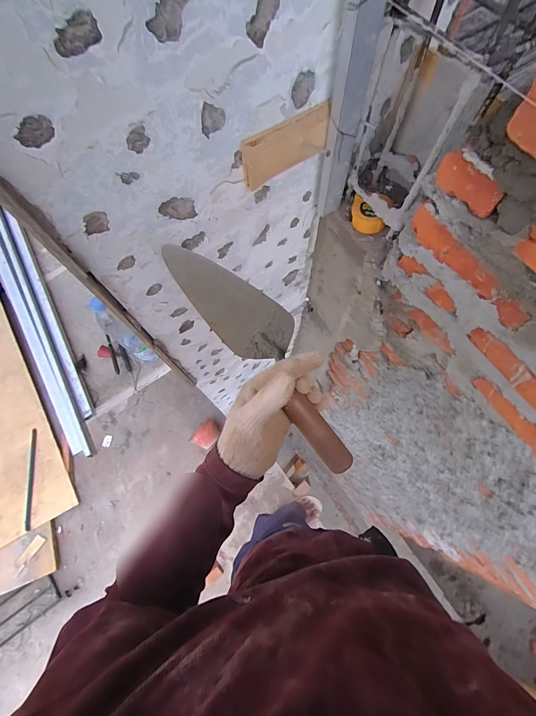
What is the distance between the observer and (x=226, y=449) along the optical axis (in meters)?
0.310

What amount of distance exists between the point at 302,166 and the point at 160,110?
0.232 m

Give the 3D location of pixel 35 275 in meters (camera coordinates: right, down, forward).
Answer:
(-0.835, -0.296, 1.146)

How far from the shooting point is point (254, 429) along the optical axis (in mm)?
296

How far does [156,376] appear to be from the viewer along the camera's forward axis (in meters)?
1.065

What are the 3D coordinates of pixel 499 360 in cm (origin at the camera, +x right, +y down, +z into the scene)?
(32.4, 0.3, 44.7)

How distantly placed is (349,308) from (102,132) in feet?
1.787

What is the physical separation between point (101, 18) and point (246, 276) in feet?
1.377

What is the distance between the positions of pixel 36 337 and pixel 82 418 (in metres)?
0.344

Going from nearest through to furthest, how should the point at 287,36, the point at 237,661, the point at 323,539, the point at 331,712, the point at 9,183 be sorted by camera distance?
the point at 331,712 → the point at 237,661 → the point at 9,183 → the point at 287,36 → the point at 323,539

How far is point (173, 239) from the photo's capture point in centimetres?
44.0

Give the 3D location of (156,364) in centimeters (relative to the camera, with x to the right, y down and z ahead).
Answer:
(-36.4, 2.2, 103.6)

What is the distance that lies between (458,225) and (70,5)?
412mm

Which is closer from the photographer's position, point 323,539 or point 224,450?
point 224,450

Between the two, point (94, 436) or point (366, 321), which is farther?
point (94, 436)

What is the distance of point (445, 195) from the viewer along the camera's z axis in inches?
15.09

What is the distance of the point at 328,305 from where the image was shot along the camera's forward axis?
809mm

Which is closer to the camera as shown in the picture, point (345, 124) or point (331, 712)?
point (331, 712)

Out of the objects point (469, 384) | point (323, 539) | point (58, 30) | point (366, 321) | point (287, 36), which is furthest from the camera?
point (366, 321)

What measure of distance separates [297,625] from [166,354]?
1.824ft

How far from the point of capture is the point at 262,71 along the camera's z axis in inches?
12.95

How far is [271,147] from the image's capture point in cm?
40.1

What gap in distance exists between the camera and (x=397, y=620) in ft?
0.785
